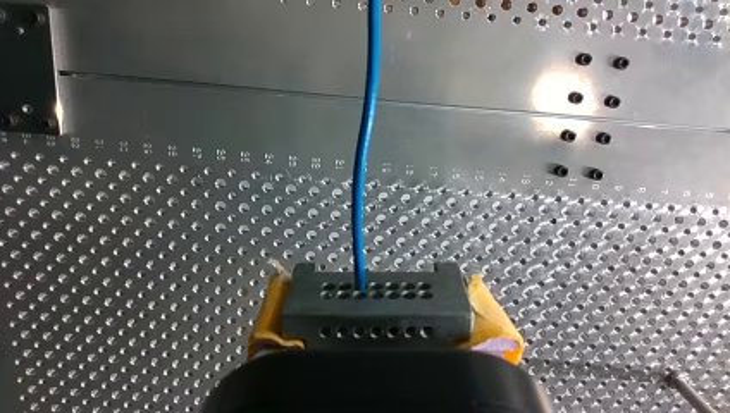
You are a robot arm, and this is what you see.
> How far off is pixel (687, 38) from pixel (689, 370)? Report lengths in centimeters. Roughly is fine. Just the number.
31
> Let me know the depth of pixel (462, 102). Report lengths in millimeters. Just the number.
424
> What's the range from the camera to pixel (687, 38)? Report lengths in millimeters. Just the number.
409
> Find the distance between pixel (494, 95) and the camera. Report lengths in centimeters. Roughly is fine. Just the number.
42
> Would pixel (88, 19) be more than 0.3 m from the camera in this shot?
Yep.
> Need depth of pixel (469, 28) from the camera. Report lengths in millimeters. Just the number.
406
